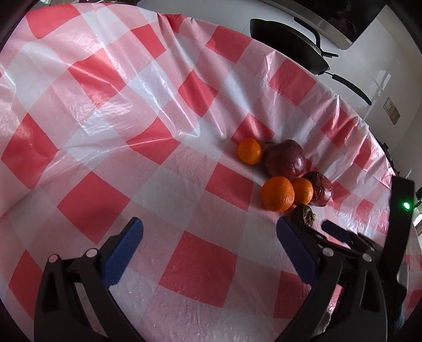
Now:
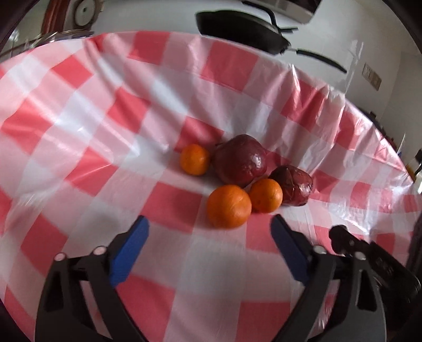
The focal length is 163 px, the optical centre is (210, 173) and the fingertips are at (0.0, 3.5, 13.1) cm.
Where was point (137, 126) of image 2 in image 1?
[203, 110]
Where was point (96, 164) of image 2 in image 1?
[160, 134]
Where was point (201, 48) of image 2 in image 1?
[274, 61]
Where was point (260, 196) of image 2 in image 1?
[298, 191]
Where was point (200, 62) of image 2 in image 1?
[271, 72]
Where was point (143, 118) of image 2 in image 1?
[210, 104]
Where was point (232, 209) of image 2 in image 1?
[284, 196]
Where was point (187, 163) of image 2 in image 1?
[245, 153]
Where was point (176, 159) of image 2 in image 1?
[232, 147]
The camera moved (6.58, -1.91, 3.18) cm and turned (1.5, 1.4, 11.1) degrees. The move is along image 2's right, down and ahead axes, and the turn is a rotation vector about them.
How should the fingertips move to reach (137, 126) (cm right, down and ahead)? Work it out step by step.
Same point in image 1: (203, 110)
Lens distortion: too large to triangulate
Depth by eye ~ 19.8 cm
Right of the camera ~ -10.0 cm
Down from the camera ~ -6.4 cm
Offset = (right, down, depth) - fingertips = (-10.0, -6.4, 19.8) - (0.0, 3.5, 13.1) = (-10.0, -9.9, 6.7) cm
Between the fingers? no
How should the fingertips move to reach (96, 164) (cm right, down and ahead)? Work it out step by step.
Same point in image 1: (160, 134)
Lens distortion: too large to triangulate
Depth by eye ~ 16.6 cm
Right of the camera ~ -14.3 cm
Down from the camera ~ -1.1 cm
Offset = (right, down, depth) - fingertips = (-14.3, -1.1, 16.6) - (0.0, 3.5, 13.1) = (-14.3, -4.6, 3.5) cm
Between the fingers? no
